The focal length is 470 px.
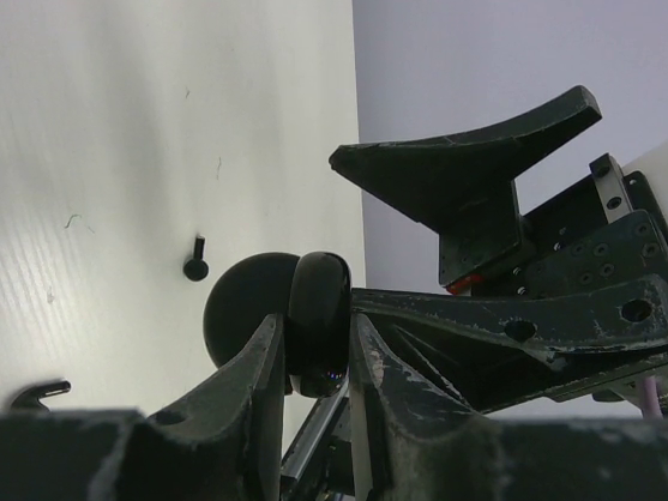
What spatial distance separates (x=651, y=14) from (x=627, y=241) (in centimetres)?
57.0

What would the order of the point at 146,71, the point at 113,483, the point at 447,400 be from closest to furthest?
the point at 113,483 → the point at 447,400 → the point at 146,71

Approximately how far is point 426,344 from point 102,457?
151mm

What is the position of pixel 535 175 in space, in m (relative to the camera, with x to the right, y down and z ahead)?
(0.291, -0.108, 0.682)

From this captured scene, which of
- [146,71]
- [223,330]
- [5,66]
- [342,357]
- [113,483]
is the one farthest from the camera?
[146,71]

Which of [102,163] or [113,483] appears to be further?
[102,163]

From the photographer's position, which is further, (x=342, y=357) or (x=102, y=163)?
(x=102, y=163)

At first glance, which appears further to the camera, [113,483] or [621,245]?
[621,245]

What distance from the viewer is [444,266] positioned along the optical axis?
24.6cm

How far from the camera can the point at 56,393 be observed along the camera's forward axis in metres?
0.217

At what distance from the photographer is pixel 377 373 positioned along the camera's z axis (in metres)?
0.094

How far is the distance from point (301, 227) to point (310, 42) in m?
0.194

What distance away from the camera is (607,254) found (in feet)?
0.560

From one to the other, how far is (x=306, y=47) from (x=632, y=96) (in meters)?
0.431

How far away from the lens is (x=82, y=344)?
235mm

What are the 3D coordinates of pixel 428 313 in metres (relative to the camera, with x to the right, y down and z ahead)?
(0.032, 0.021, 0.160)

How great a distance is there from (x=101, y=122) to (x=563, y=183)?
622 mm

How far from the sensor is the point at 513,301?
157mm

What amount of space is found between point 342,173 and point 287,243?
9.10 inches

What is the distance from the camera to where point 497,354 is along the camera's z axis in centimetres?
17.1

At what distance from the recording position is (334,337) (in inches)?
5.44

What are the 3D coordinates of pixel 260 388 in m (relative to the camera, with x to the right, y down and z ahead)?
(-0.014, 0.026, 0.086)

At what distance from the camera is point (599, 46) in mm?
603
